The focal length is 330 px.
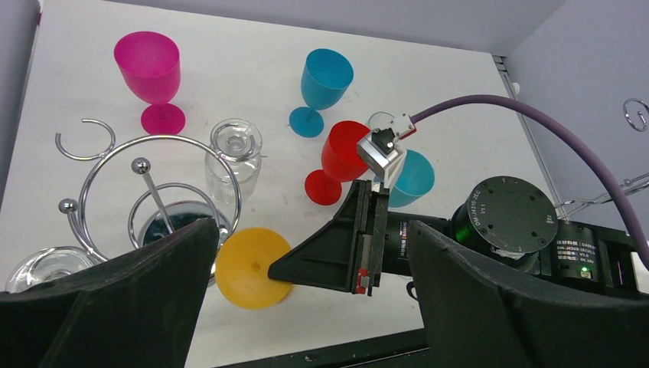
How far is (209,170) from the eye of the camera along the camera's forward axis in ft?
1.307

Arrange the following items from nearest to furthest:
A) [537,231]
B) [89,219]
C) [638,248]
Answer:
1. [537,231]
2. [638,248]
3. [89,219]

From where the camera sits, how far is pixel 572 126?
0.852m

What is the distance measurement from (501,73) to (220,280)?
1024 millimetres

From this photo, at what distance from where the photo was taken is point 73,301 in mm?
64

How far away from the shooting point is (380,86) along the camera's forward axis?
2.621ft

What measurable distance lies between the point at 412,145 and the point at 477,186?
1.802 ft

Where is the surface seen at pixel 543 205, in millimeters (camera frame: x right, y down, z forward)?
(144, 12, 214)

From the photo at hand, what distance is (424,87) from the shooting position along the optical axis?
0.841 m

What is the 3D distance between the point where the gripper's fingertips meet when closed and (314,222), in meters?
0.466

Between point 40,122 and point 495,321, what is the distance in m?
0.704

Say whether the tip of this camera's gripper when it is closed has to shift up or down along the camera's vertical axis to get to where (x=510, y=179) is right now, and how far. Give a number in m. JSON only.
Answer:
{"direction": "up", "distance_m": 0.023}

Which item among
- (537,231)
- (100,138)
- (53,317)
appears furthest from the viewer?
(100,138)

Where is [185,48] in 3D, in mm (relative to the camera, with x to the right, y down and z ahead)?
(-284, -288, 680)

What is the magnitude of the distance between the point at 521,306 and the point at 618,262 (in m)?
0.277

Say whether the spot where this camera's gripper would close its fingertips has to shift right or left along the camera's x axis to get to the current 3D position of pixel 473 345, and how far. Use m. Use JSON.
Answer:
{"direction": "right", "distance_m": 0.043}

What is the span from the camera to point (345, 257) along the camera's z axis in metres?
0.295

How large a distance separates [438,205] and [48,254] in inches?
25.54

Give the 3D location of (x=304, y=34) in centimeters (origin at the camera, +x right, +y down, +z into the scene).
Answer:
(-4.2, -36.7, 79.2)

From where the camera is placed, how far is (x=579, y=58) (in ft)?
2.722

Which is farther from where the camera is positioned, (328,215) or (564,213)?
(564,213)

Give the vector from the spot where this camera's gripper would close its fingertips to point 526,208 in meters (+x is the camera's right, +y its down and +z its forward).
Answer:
(0.138, -0.004, 0.064)

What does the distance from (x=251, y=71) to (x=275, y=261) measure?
519 millimetres

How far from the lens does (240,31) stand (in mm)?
740

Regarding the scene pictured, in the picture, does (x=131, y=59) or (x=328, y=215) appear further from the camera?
(x=328, y=215)

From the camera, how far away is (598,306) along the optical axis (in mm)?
46
